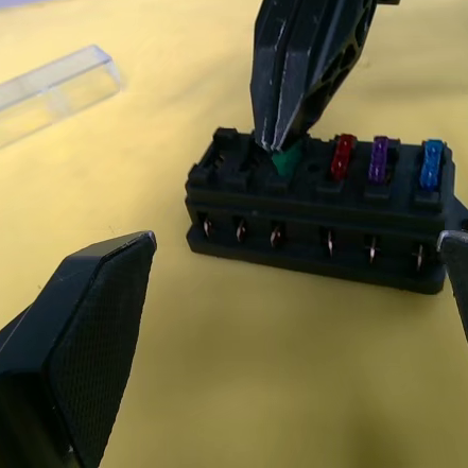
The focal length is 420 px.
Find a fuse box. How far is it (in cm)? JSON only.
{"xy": [360, 210], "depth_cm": 13.5}
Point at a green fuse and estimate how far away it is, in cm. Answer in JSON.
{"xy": [284, 160], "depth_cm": 14.5}
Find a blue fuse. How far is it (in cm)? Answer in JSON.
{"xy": [433, 146], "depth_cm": 13.6}
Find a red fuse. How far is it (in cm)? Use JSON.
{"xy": [346, 141], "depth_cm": 14.9}
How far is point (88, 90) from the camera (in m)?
0.286
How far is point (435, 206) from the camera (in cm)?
12.8
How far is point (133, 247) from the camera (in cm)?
8.9
